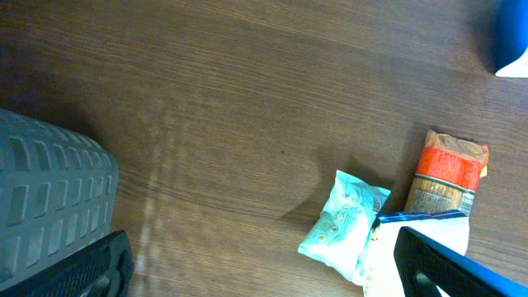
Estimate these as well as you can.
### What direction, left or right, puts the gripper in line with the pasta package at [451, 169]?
Right.

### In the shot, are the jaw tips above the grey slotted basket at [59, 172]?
No.

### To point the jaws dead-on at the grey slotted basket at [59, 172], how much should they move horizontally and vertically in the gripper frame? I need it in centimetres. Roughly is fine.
Left by 17 centimetres and down by 4 centimetres.

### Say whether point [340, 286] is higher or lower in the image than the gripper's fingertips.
Lower.

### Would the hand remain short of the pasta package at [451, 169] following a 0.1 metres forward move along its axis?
Yes.

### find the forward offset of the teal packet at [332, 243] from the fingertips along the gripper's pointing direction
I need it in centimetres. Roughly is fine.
18 centimetres.

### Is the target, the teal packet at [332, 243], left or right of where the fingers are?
Right.

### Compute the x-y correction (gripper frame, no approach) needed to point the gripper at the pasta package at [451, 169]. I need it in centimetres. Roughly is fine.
Right by 25 centimetres and down by 11 centimetres.

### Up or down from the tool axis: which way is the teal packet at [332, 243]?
Down.

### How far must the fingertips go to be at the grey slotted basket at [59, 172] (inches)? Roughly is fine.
9 inches.

